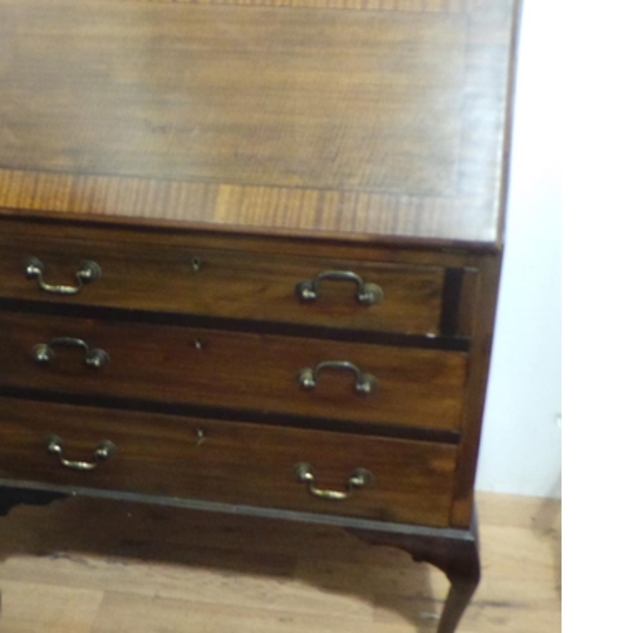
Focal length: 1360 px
At its longest, the brass drawer handle at pixel <341, 274> measures roughly 11cm.
